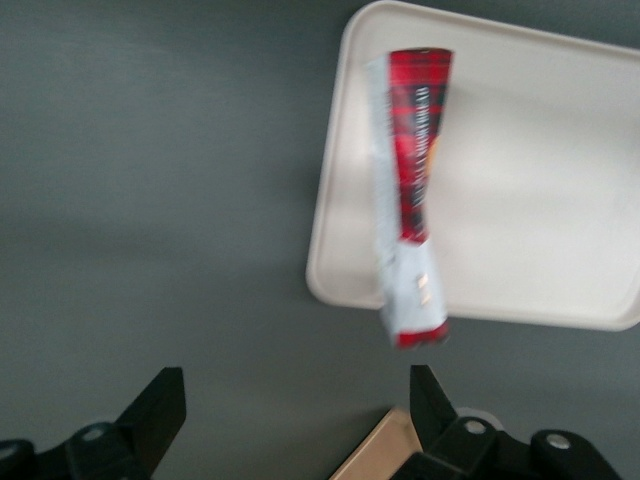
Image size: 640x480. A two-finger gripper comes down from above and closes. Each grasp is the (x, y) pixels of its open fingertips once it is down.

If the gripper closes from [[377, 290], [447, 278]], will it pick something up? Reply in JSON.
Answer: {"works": false, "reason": "off_balance"}

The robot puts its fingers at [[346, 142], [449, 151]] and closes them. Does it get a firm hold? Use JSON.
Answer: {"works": true}

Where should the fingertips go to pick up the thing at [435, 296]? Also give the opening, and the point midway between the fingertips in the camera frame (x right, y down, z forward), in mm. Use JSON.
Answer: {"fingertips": [[360, 198], [428, 196]], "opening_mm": 49, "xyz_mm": [51, -34, 274]}

